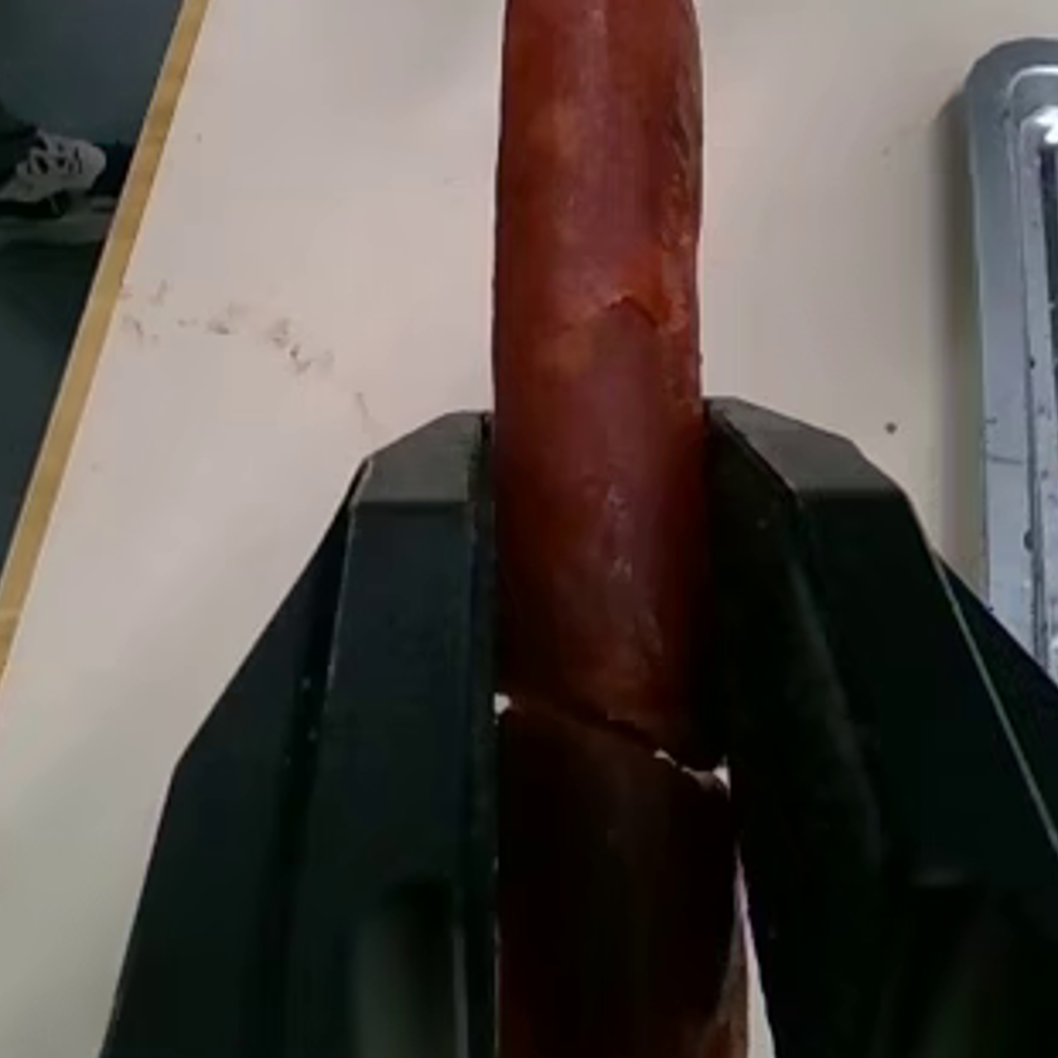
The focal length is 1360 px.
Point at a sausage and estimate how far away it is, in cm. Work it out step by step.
Position in the image: (602, 100)
Edges: (494, 335), (695, 331)
Span in pixels = sqrt((695 - 494)^2 + (335 - 331)^2) = 201 px
Actual span: about 1.4 cm
Distance = focal length * actual span / span in pixels = 1360 * 1.4 / 201 = 9.5 cm
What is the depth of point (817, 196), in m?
0.253
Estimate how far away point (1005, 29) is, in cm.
27.5
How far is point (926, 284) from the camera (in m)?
0.241
